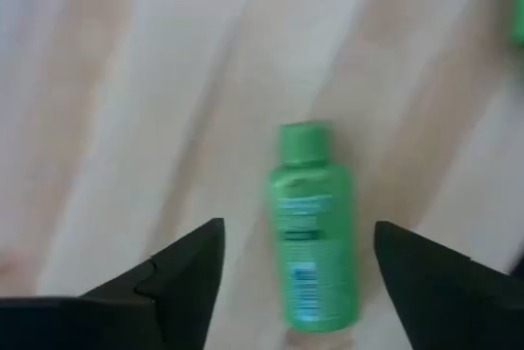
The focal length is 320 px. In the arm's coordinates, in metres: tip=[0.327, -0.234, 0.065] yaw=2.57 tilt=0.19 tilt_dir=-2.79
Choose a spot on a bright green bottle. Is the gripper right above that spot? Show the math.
Bright green bottle: pixel (311, 200)
Spot straight below the gripper: (288, 209)
Gap right in the picture ≈ 0.010 m
Gap up in the picture ≈ 0.004 m
Picture right, in the arm's axes = (cos(yaw), sin(yaw)) = (cos(2.57), sin(2.57)) = (-0.841, 0.541)
Picture up, in the arm's axes = (-sin(yaw), cos(yaw)) = (-0.541, -0.841)
Move = gap right * picture right + gap up * picture up = 0.010 * (-0.841, 0.541) + 0.004 * (-0.541, -0.841) = (-0.011, 0.002) m
New position = tip + move = (0.327, -0.234) + (-0.011, 0.002) = (0.316, -0.232) m
Distance to move = sqrt((-0.011)^2 + 0.002^2) = 0.011 m
Lined up (within 0.02 m)? 0.011 < 0.02, so yes
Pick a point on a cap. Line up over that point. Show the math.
Cap: pixel (305, 137)
Spot straight below the gripper: (288, 209)
Gap right in the picture ≈ 0.007 m
Gap up in the picture ≈ 0.031 m
Picture right, in the arm's axes = (cos(yaw), sin(yaw)) = (cos(2.57), sin(2.57)) = (-0.841, 0.541)
Picture up, in the arm's axes = (-sin(yaw), cos(yaw)) = (-0.541, -0.841)
Move = gap right * picture right + gap up * picture up = 0.007 * (-0.841, 0.541) + 0.031 * (-0.541, -0.841) = (-0.023, -0.022) m
New position = tip + move = (0.327, -0.234) + (-0.023, -0.022) = (0.304, -0.256) m
Distance to move = sqrt((-0.023)^2 + (-0.022)^2) = 0.032 m
Lined up to begin with (within 0.02 m)? 0.032 >= 0.02, so no
